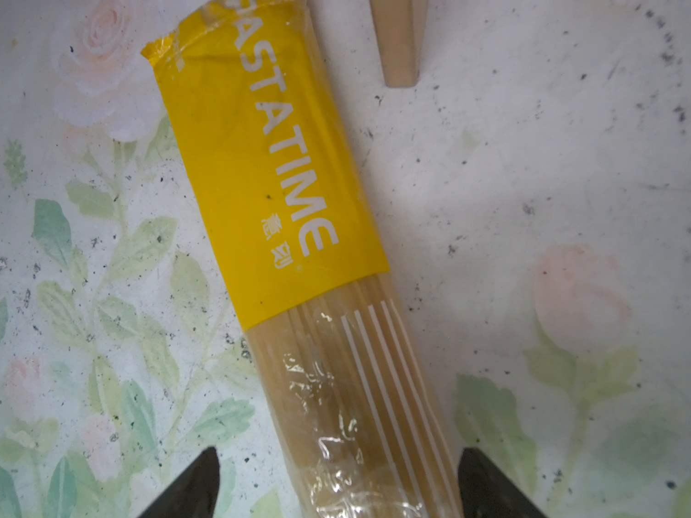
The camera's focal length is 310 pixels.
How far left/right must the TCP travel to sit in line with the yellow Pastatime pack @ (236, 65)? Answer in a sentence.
The lateral shift required before the jaws line up with the yellow Pastatime pack @ (236, 65) is 4.5 centimeters to the left.
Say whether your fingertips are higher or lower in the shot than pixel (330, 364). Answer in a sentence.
The fingertips are lower in the shot.
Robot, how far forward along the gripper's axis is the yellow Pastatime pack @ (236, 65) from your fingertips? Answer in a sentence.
The approach-axis offset between the TCP and the yellow Pastatime pack @ (236, 65) is 10.8 centimeters.
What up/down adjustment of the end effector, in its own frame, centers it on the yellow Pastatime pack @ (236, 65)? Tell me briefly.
You'd move 11.0 centimeters up.
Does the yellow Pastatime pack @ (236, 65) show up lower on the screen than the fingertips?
No.
